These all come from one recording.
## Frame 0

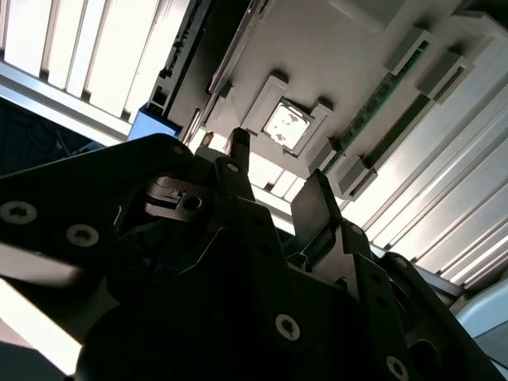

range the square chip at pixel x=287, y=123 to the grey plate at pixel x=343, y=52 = 74 mm.
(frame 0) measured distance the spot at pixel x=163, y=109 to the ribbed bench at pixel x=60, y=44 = 209 mm.
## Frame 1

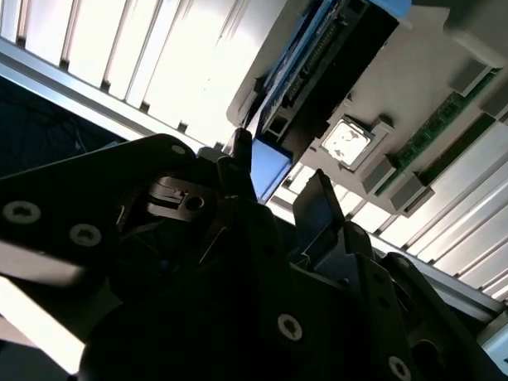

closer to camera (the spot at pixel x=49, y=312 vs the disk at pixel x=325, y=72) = The spot at pixel x=49, y=312.
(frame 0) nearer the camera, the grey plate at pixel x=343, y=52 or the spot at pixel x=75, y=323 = The spot at pixel x=75, y=323.
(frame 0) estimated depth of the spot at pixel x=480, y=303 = 381 mm.
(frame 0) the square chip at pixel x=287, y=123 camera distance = 295 mm.
